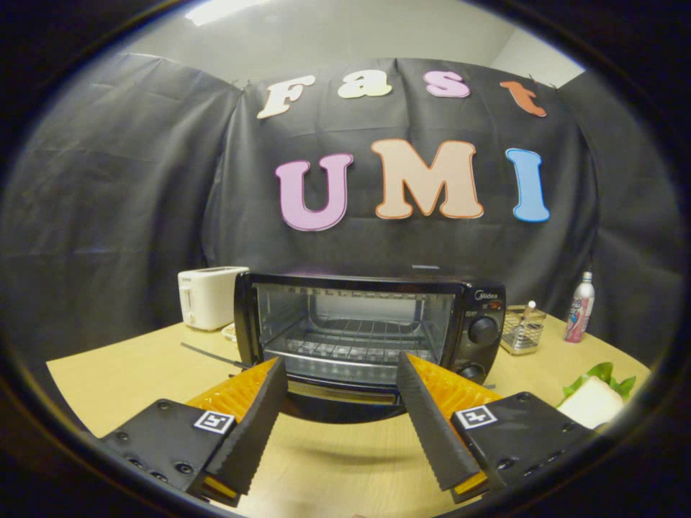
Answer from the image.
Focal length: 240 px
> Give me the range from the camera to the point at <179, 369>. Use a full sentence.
The point at <179, 369> is at a depth of 29.8 centimeters.
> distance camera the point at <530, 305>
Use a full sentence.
The point at <530, 305> lies at roughly 32.3 centimeters from the camera.
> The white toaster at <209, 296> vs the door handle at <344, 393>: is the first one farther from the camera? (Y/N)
Y
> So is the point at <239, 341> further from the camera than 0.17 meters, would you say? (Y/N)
Y
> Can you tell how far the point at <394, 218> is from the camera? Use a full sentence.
Measured from the camera, the point at <394, 218> is 72.8 centimeters away.
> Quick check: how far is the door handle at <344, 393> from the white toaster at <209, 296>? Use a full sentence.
In the real scene, the door handle at <344, 393> and the white toaster at <209, 296> are separated by 42.7 centimeters, point to point.
